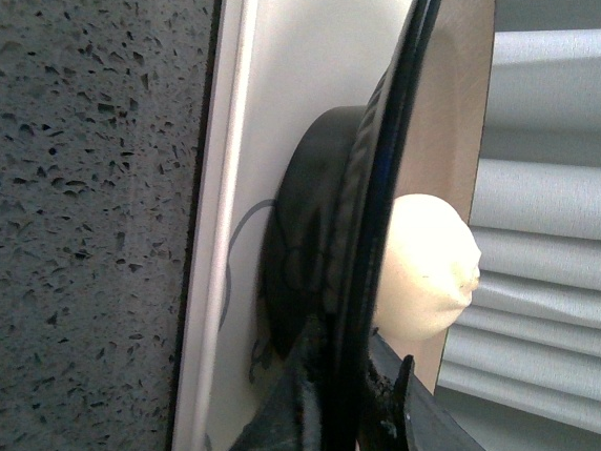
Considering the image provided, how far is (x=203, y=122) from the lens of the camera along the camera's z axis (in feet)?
0.363

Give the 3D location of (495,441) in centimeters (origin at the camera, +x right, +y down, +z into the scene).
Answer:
(17.7, 19.6, 37.6)

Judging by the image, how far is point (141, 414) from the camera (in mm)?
102

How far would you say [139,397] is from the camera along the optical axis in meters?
0.101

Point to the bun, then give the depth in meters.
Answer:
(425,265), 0.140 meters

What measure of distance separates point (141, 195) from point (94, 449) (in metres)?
0.058

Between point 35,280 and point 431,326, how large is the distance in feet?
0.396

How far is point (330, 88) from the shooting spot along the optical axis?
168 mm

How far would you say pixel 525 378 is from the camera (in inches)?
13.47

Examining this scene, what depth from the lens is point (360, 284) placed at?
0.234 feet

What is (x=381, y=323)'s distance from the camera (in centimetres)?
14.9

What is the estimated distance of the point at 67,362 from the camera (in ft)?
0.270

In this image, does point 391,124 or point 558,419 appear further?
point 558,419

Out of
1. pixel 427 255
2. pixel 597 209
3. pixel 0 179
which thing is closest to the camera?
pixel 0 179

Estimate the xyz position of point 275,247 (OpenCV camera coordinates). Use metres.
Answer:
(-0.008, 0.007, 0.134)

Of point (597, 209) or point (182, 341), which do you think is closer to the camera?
point (182, 341)

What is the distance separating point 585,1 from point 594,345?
0.943 ft
